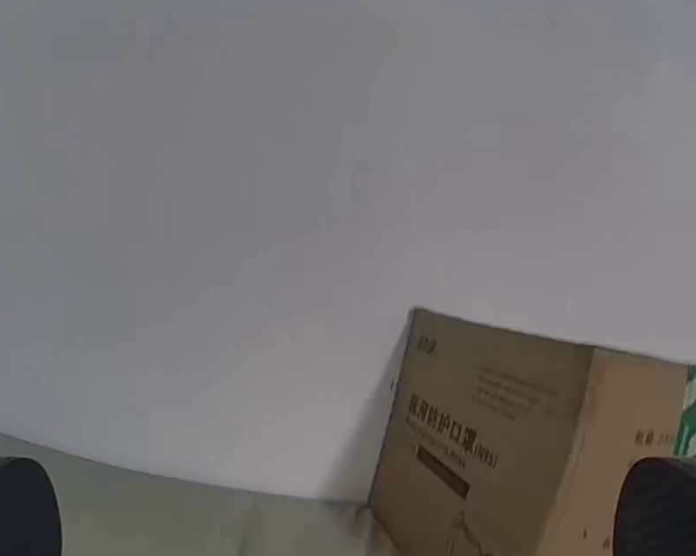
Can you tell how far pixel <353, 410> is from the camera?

approx. 1115 mm

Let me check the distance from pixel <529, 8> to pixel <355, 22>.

approx. 503 mm

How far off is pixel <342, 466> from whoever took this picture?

approx. 1118 mm

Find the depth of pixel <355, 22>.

approx. 1064 mm

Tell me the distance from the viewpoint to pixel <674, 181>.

approx. 1273 mm

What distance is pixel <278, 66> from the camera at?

approx. 1029 mm

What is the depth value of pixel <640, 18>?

approx. 1242 mm

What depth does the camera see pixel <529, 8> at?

approx. 1155 mm

